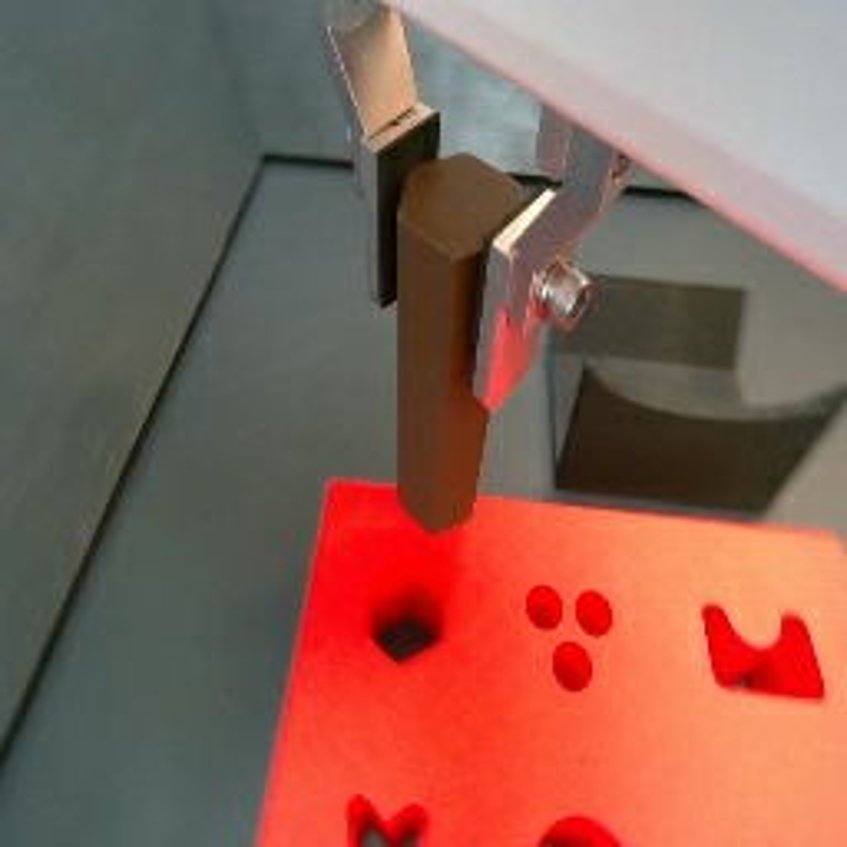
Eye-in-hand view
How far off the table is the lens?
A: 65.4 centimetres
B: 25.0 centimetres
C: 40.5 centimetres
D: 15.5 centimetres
B
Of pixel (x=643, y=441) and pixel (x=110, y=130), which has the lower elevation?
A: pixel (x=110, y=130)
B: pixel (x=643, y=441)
B
